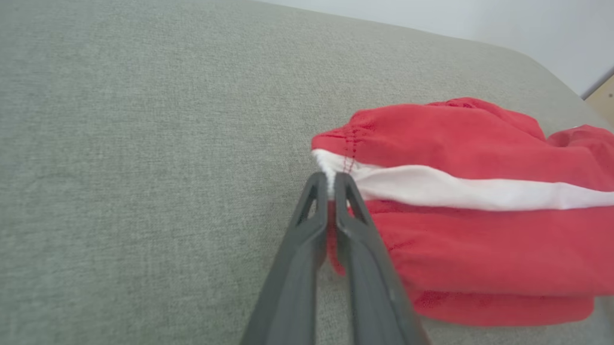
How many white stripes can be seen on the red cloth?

There is one white stripe on the red cloth.

What's the camera's distance to the garment at (473, 214), in cm?

14.2 centimetres.

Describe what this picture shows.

A robot gripper is at the edge of a folded red cloth with a white stripe, which lies on a grey fabric-like surface.

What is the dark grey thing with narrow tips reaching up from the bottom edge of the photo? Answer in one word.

Gripper

What's the depth of the point at (350, 156) in this frame, in cm?

11.9 centimetres.

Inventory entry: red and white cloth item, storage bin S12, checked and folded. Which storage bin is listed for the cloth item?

Bin S12

